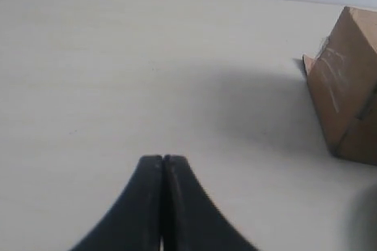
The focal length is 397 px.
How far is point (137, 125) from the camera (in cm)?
39.5
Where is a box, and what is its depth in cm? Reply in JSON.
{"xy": [371, 92], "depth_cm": 34.9}
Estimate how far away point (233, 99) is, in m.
0.45
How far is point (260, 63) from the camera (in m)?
0.53
